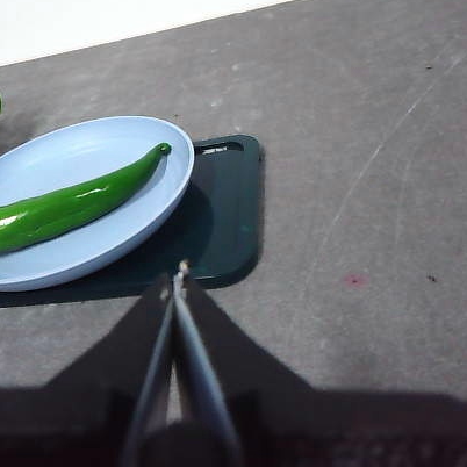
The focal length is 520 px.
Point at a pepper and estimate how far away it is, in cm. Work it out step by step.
Location: (21, 223)
Edges: (56, 190), (71, 229)
Apparent span = sqrt((71 - 56)^2 + (229 - 190)^2) = 42 px
Real span: about 2.9 cm
Distance = focal length * real span / apparent span = 520 * 2.9 / 42 = 35.9 cm
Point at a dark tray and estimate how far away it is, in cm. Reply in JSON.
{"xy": [213, 229], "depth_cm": 33.3}
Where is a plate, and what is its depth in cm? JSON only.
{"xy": [67, 156], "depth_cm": 44.5}
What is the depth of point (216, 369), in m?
0.084
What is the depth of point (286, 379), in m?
0.082
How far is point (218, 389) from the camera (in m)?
0.079
